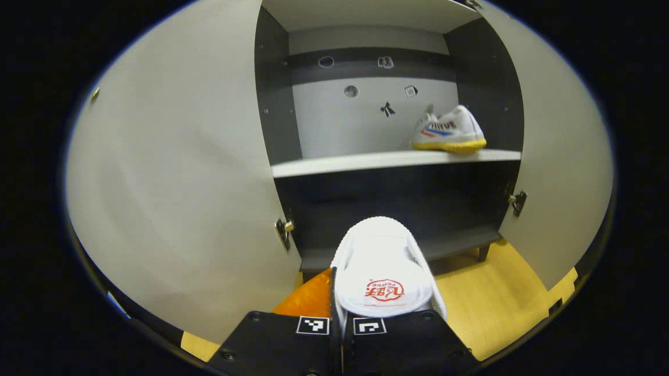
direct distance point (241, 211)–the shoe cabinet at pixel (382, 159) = 18.4 cm.
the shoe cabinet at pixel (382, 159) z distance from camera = 23.1 cm.
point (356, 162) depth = 23.4 cm.
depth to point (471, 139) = 18.6 cm.
